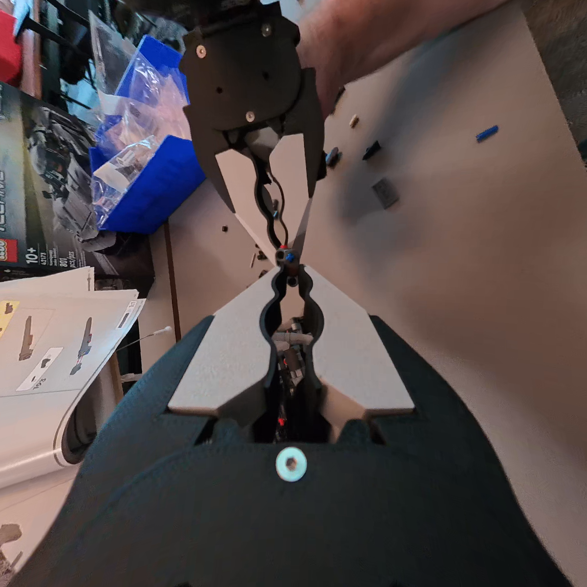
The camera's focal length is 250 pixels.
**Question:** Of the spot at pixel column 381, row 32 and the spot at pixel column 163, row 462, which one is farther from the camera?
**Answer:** It would be the spot at pixel column 381, row 32.

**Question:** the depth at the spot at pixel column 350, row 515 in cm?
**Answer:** The depth is 4.3cm.

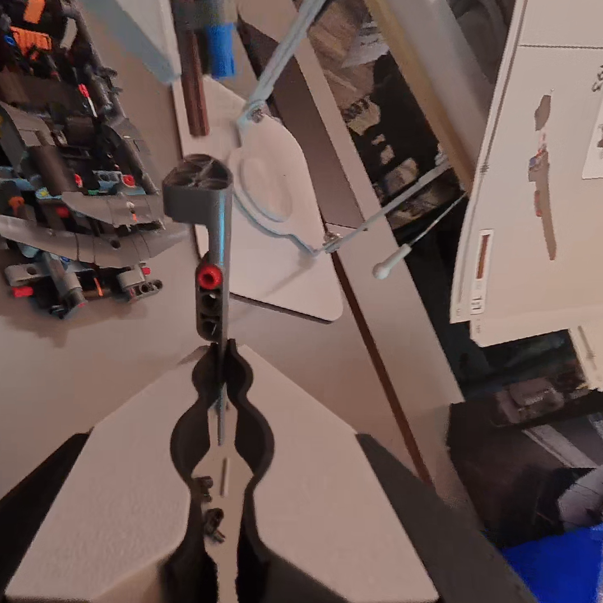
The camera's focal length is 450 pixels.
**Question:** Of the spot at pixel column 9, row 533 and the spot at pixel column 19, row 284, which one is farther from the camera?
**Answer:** It would be the spot at pixel column 19, row 284.

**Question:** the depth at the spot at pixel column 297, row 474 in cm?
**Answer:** The depth is 8.1cm.

